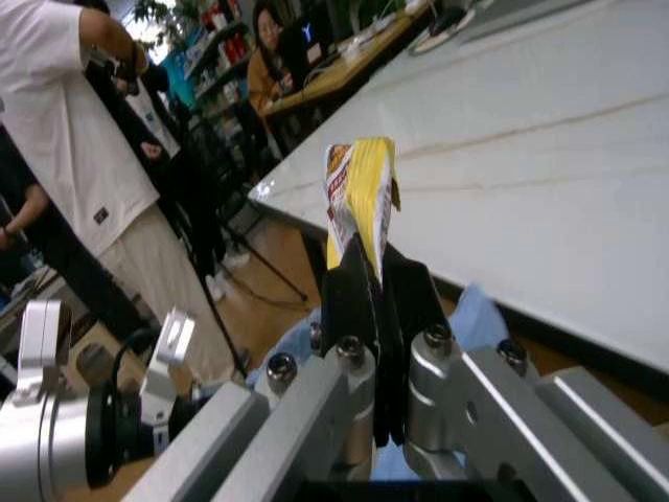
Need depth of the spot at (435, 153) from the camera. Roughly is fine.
20 in.
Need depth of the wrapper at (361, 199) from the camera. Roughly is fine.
5 in.
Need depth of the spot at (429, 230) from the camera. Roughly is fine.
15 in.
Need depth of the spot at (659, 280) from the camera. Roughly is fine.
9 in.
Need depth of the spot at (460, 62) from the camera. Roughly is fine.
29 in.
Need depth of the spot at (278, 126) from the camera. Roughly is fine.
88 in.
